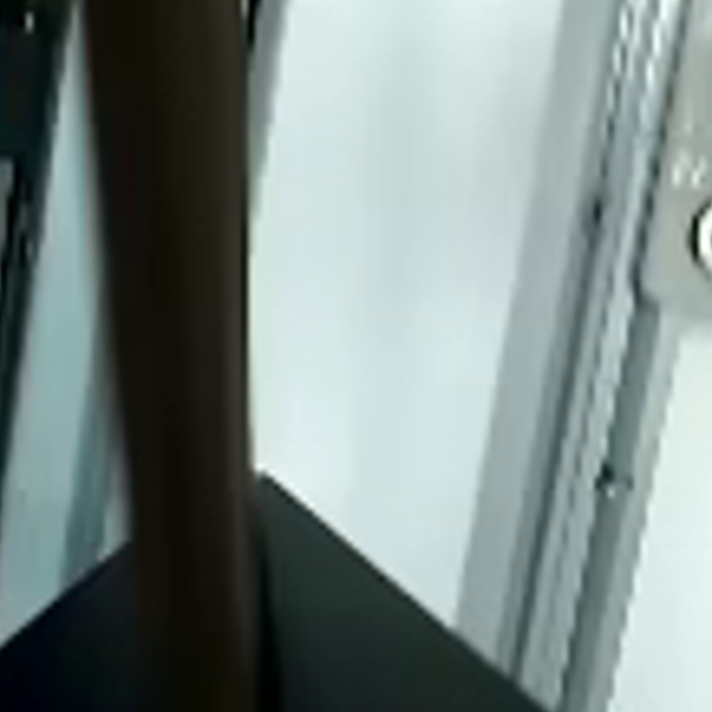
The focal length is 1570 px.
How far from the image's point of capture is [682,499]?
14.66 inches

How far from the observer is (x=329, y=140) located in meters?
0.329

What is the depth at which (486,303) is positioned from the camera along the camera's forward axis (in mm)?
350

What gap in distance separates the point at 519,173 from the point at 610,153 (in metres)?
0.021

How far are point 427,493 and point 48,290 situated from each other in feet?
0.316

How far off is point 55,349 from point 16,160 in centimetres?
4.1

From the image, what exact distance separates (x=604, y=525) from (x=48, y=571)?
125mm

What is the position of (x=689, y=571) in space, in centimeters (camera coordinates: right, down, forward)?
(7.7, 5.0, 37.8)

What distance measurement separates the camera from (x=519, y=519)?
0.363 m

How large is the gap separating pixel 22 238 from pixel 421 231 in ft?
0.280

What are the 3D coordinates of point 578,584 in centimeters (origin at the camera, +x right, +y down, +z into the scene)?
(5.0, 5.2, 36.5)

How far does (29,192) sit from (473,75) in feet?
0.320

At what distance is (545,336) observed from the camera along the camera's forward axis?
0.356 m

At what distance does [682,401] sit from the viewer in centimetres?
36.6

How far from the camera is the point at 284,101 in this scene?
0.323 metres

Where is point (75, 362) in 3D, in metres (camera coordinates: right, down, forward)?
(-0.059, 0.001, 0.327)

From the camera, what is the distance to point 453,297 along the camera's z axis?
34.7 centimetres

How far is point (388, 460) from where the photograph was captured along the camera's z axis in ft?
1.147
